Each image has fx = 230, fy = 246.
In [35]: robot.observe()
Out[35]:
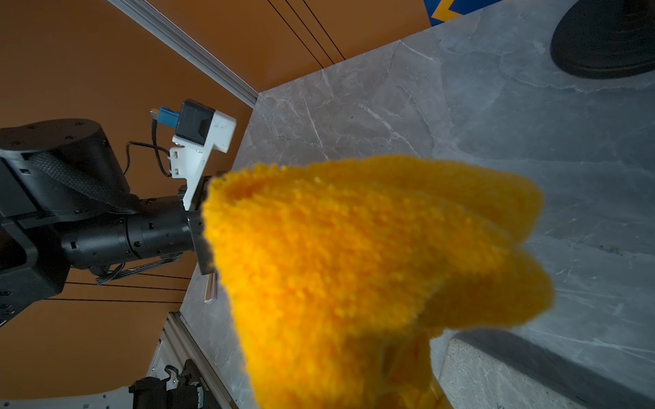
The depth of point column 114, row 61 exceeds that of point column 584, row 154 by 33.9 cm.
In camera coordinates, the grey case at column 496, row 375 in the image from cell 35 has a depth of 20.2 cm.
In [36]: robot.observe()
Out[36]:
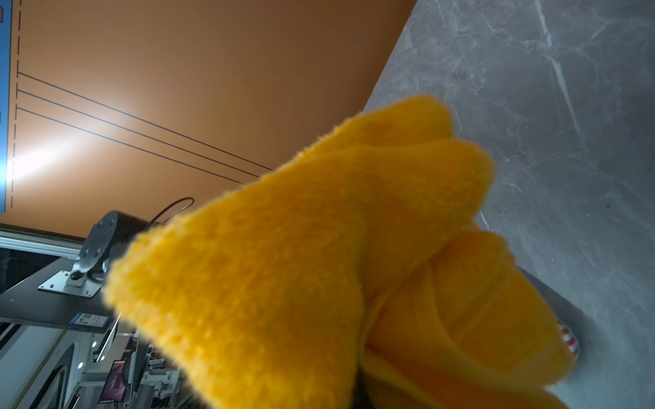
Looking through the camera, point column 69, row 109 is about 53.3 cm away.
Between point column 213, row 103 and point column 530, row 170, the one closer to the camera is point column 530, row 170.
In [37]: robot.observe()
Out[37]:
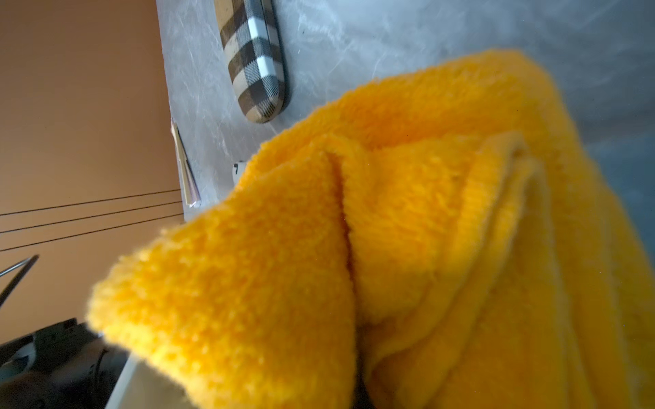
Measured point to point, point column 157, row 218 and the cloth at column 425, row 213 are 80.8 cm apart.
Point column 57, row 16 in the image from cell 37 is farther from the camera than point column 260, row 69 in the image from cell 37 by 26.4 cm.
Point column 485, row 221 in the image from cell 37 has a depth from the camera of 6.0 cm.
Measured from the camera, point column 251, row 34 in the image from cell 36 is 57.1 cm away.
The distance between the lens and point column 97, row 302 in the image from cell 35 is 60.1 cm.
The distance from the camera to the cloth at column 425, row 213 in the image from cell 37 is 6.2 cm.
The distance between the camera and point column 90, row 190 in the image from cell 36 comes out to 62.2 cm.
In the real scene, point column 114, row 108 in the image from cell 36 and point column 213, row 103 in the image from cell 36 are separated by 22.5 cm, point to point.
